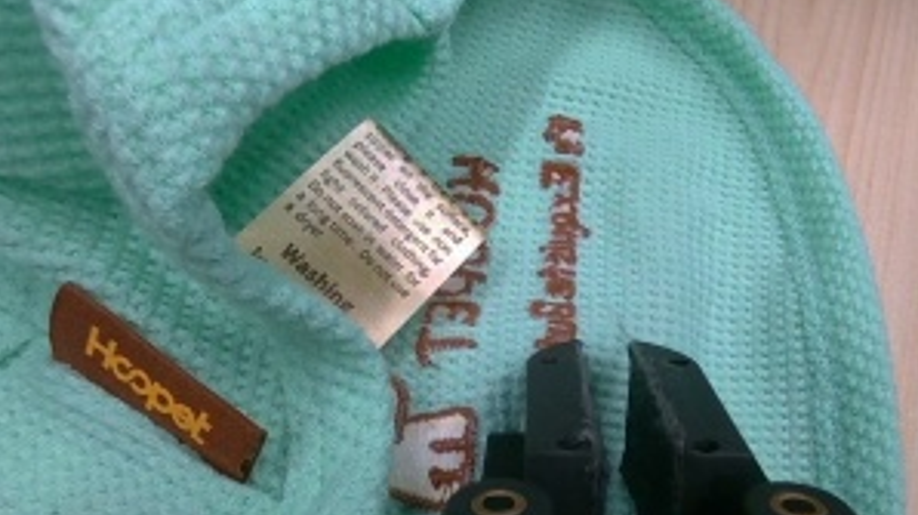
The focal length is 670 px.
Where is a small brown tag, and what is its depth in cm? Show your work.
Pixel: (158, 383)
Edges: (54, 312), (254, 462)
Size in pixels = √((254 - 54)² + (462 - 312)²) = 250 px
Actual size ≈ 3.3 cm
Depth = focal length · actual size / size in pixels = 670 · 3.3 / 250 = 8.8 cm
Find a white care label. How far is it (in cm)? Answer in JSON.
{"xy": [358, 235], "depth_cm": 9.3}
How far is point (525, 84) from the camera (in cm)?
12.0
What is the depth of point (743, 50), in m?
0.134
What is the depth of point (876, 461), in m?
0.101
